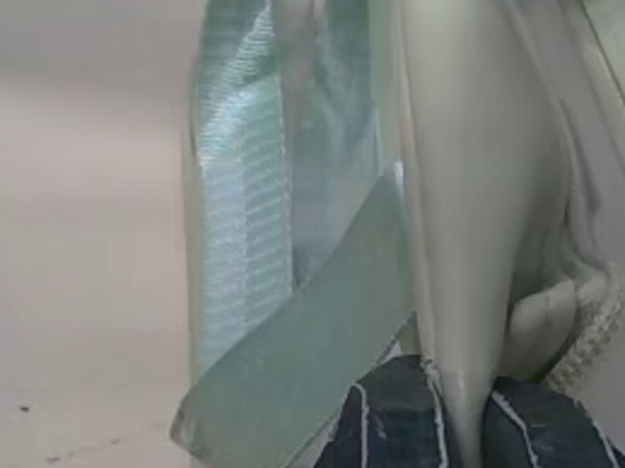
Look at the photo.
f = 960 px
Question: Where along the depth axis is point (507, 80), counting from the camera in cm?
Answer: 12cm.

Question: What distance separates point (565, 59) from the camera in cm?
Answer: 15cm.

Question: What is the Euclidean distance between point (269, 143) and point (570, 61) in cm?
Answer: 8cm.

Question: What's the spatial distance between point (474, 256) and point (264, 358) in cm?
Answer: 5cm.

